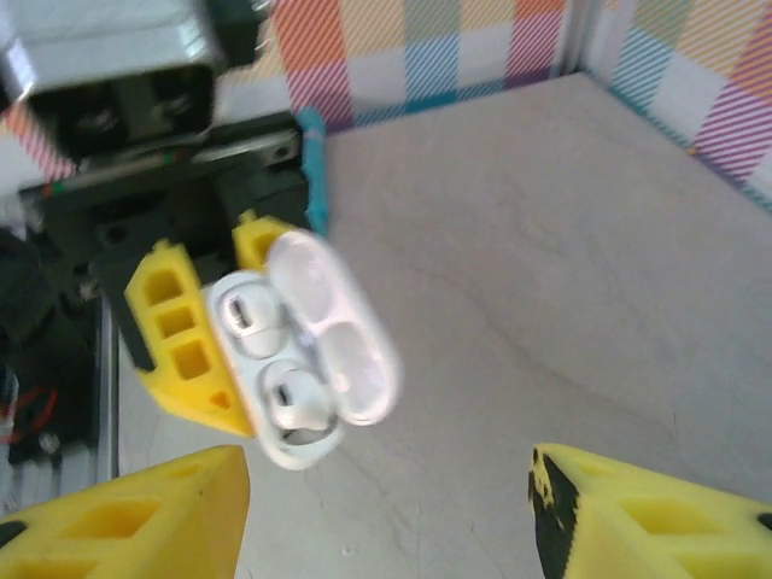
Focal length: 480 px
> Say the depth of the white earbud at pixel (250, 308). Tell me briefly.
The estimated depth of the white earbud at pixel (250, 308) from the camera is 13.1 centimeters.
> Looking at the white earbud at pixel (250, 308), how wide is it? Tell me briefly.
Width-wise, the white earbud at pixel (250, 308) comes in at 2.1 centimeters.
